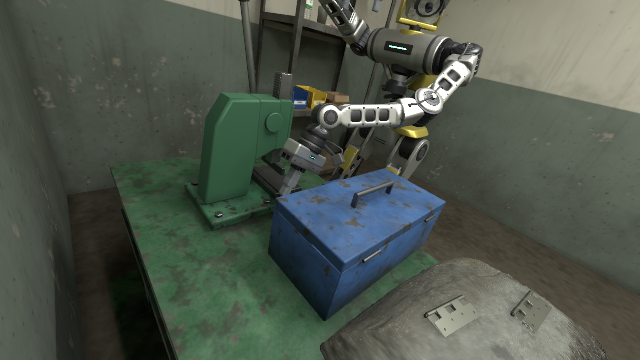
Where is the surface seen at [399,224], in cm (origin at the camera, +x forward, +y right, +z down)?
(51.4, 16.3, 9.1)

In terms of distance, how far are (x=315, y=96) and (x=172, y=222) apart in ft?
5.609

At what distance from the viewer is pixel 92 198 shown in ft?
5.105

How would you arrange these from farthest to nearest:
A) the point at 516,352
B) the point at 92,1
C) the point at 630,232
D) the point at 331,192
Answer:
the point at 630,232 → the point at 92,1 → the point at 331,192 → the point at 516,352

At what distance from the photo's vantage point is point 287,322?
17.64 inches

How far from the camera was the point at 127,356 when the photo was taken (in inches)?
35.51

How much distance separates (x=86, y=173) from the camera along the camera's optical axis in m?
1.552

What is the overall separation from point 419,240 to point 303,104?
1465 mm

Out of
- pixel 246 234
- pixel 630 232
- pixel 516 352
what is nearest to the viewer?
pixel 516 352

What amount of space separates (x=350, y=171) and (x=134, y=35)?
1.420 metres

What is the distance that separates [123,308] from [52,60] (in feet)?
4.117

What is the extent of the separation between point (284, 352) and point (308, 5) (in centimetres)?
177.8

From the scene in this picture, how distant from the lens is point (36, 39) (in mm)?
1179

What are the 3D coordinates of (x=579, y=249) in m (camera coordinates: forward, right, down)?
(2.023, 2.099, 0.562)

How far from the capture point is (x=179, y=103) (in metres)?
1.708

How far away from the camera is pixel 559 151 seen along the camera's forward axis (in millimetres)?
2004

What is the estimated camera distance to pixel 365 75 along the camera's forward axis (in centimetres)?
281.2

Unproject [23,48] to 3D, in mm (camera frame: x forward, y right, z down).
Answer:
(1167, -1383, -613)

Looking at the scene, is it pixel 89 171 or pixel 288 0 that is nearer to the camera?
pixel 89 171

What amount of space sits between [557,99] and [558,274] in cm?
133.8

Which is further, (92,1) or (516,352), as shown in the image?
(92,1)

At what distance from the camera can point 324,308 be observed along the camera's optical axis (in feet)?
1.484

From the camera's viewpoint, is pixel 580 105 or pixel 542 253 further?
pixel 542 253
